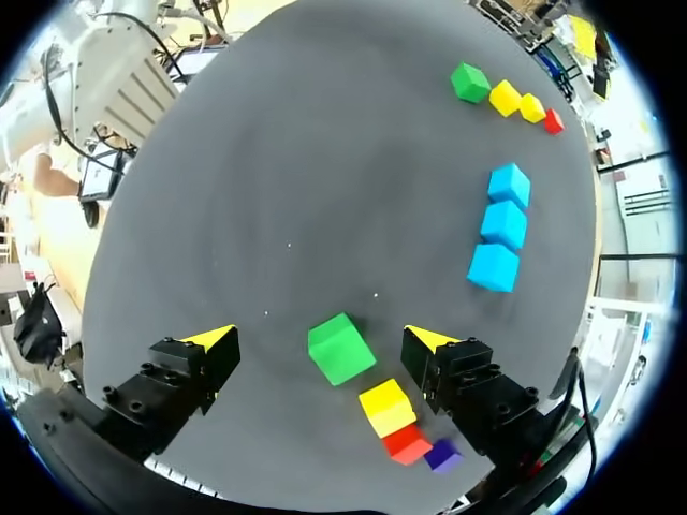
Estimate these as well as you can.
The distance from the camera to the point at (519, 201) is 13.7 centimeters.
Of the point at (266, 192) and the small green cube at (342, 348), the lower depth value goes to the small green cube at (342, 348).
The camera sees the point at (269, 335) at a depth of 14.4 centimeters.
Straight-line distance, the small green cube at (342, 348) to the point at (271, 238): 8.1 centimeters.
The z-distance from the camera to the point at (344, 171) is 15.1 centimeters.
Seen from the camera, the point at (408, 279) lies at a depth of 15.4 centimeters.
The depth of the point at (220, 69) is 14.2 centimeters.
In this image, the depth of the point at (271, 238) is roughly 14.5 centimeters.
